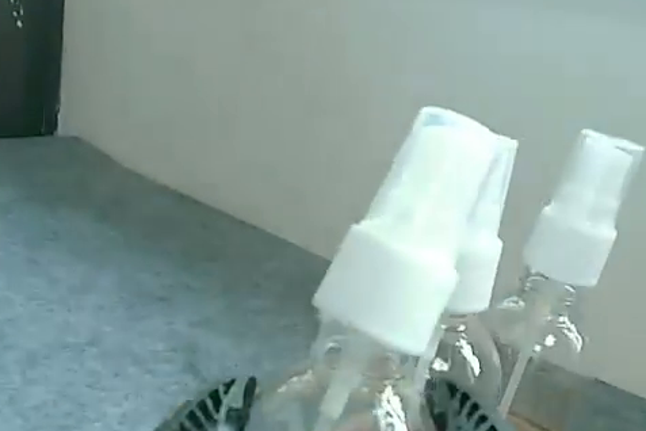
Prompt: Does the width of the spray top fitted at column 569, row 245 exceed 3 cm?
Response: No.

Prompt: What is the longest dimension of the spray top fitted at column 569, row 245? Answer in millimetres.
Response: 43 mm.

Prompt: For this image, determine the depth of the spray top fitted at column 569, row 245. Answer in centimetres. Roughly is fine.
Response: 18 cm.

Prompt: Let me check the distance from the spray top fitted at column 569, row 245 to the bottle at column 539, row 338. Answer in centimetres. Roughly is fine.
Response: 3 cm.

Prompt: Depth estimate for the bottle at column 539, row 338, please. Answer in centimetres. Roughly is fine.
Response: 18 cm.

